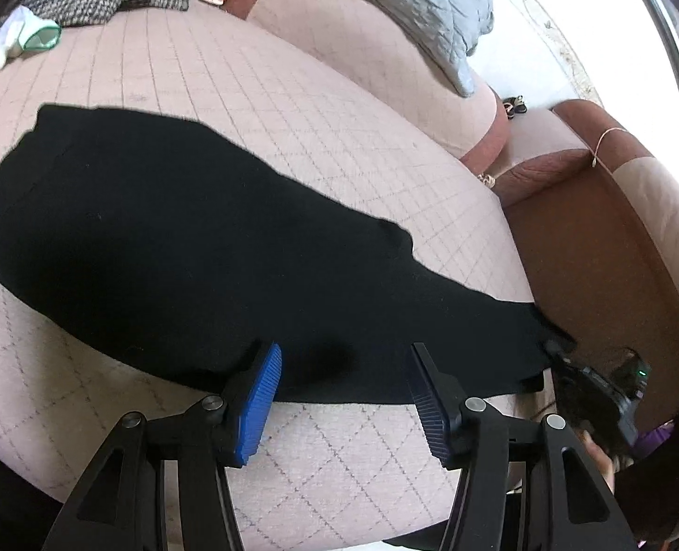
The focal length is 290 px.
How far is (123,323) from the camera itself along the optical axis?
0.312 feet

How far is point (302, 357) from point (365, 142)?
1.030 ft

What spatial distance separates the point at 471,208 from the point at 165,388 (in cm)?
54.7

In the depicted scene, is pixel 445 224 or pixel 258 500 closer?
pixel 258 500

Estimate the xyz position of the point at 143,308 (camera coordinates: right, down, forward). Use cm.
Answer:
(-8.3, 1.4, 10.1)

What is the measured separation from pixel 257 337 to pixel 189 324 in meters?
0.03

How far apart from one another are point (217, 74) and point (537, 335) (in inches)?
20.01

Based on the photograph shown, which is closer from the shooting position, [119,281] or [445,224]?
[119,281]

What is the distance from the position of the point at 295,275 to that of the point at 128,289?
87mm

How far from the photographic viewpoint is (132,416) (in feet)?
0.20

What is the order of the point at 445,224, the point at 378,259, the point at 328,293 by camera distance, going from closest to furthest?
the point at 328,293, the point at 378,259, the point at 445,224

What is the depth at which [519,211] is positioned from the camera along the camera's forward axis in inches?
28.64

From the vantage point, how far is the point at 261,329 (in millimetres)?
135

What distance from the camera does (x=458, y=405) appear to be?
2.96 inches

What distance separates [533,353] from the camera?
0.29 meters

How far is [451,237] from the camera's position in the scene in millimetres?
372

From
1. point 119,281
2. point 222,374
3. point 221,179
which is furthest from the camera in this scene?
point 221,179

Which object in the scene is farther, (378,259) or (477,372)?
(477,372)

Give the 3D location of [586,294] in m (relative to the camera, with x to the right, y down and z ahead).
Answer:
(0.571, 0.040, 0.482)

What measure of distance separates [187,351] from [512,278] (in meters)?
0.55

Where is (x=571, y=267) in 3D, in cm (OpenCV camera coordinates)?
(56.9, -2.3, 53.6)

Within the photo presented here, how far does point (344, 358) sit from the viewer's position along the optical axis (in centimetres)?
15.4

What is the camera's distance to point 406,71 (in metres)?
0.51
